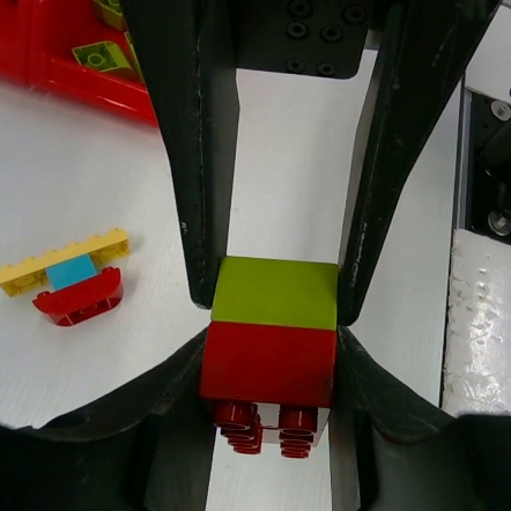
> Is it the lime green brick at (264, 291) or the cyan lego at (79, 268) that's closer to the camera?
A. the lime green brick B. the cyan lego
A. the lime green brick
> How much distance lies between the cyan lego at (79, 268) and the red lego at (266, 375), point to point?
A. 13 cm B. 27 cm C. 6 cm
B. 27 cm
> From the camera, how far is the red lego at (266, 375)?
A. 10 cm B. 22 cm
A. 10 cm
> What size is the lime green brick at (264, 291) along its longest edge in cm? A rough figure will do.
3 cm
